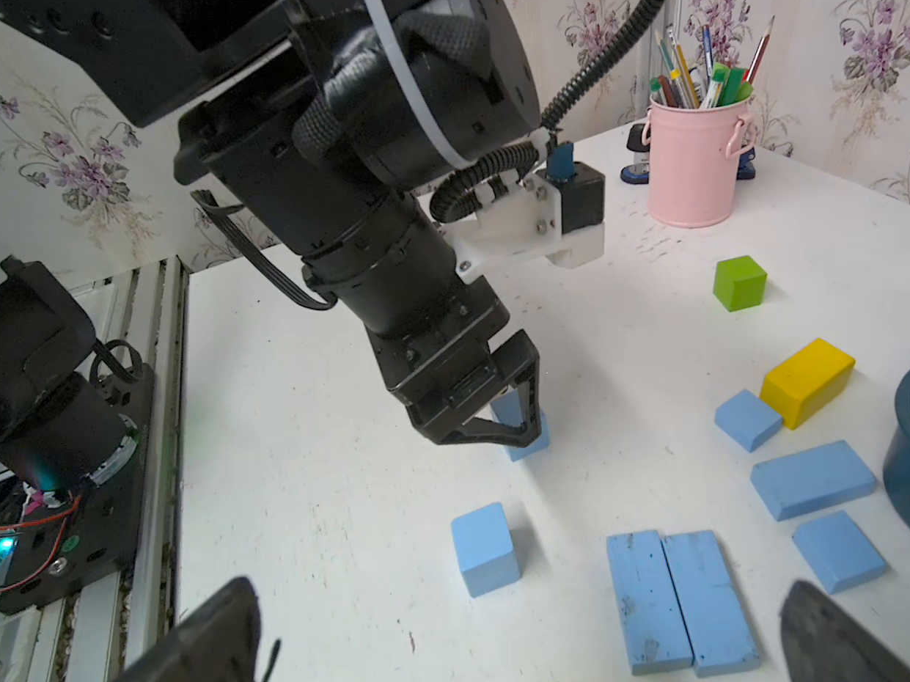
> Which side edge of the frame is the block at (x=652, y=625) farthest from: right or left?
left
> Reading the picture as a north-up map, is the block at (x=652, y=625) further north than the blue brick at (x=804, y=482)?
no
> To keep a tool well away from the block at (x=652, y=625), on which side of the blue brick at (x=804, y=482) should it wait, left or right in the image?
right
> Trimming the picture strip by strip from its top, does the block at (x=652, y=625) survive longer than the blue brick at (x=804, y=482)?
yes
